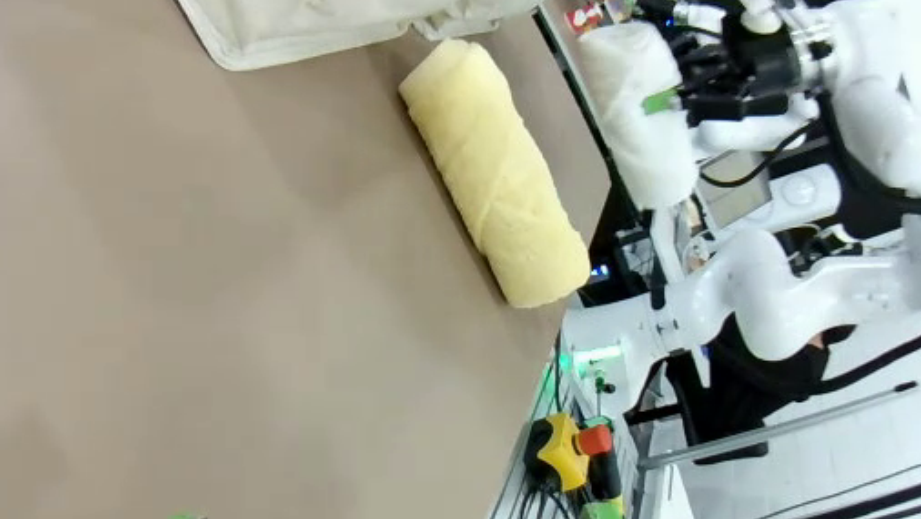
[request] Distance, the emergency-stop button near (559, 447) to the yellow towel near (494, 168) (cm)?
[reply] My estimate is 44.4cm.
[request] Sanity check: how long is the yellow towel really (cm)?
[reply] Roughly 22.0cm.
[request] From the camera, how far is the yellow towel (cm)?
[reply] About 48.9cm.
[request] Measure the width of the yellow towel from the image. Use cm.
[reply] Approximately 8.2cm.
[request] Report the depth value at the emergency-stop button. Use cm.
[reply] Roughly 81.6cm from the viewpoint.
